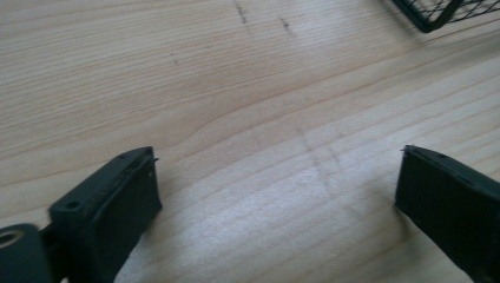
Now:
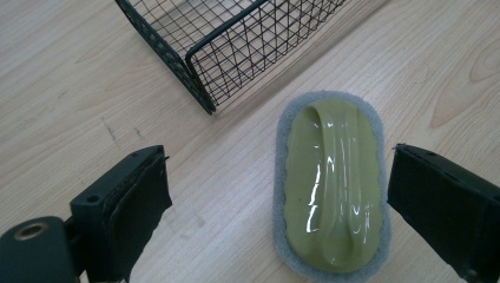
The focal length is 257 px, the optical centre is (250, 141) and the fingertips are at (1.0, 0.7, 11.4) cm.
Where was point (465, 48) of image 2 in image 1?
out of view
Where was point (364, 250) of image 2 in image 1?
out of view
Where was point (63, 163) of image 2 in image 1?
[152, 26]
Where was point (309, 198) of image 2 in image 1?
out of view
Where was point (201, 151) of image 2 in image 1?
[393, 82]
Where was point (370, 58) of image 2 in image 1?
out of view
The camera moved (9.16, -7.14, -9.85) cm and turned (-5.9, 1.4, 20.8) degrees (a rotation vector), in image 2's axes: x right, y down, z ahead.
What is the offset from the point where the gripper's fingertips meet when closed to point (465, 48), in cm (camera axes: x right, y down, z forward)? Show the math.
Match in image 1: out of view, so can't triangulate
Depth by eye ≈ 22.4 cm
Right of the camera ≈ 19.0 cm
Down from the camera ≈ -8.2 cm
Offset = (right, down, depth) - fingertips = (19.0, -8.2, 22.4) - (1.0, 0.7, 11.4) = (18.0, -8.9, 11.0) cm
Between the fingers? no
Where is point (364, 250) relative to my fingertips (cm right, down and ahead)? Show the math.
Match in image 1: out of view, so can't triangulate
Depth by eye ≈ 15.1 cm
Right of the camera = (x - centre x) * depth / focal length = (364 - 250) * 15.1 / 257 = 6.7 cm
Down from the camera = (y - centre y) * depth / focal length = (250 - 141) * 15.1 / 257 = 6.4 cm
Offset = (right, down, depth) - fingertips = (6.7, 6.4, 15.1) - (1.0, 0.7, 11.4) = (5.7, 5.7, 3.7) cm
Between the fingers? no
